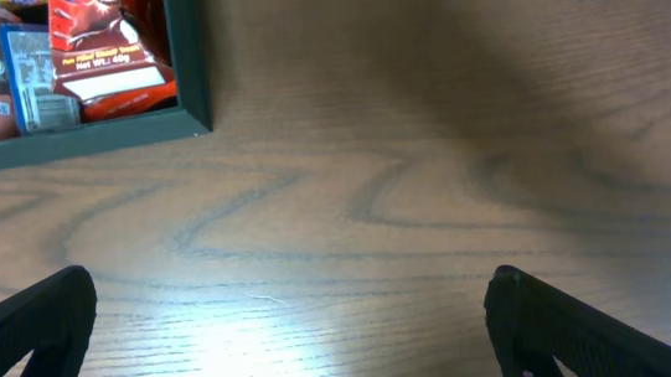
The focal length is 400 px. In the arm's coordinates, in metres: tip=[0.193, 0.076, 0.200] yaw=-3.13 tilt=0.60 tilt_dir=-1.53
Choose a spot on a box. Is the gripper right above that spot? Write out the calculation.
Box: pixel (184, 120)
Spot straight below the gripper: (295, 246)
Offset right in the picture ≈ -0.073 m
Offset up in the picture ≈ 0.083 m
Picture right, in the arm's axes = (cos(yaw), sin(yaw)) = (cos(-3.13), sin(-3.13)) = (-1.000, -0.012)
Picture up, in the arm's axes = (-sin(yaw), cos(yaw)) = (0.012, -1.000)
Move = offset right · picture right + offset up · picture up = -0.073 · (-1.000, -0.012) + 0.083 · (0.012, -1.000) = (0.074, -0.082) m
Target = tip + move = (0.193, 0.076) + (0.074, -0.082) = (0.267, -0.006) m
Length of the move = √(0.074² + (-0.082)²) = 0.110 m
Lined up (within 0.02 m)? 0.110 ≥ 0.02, so no
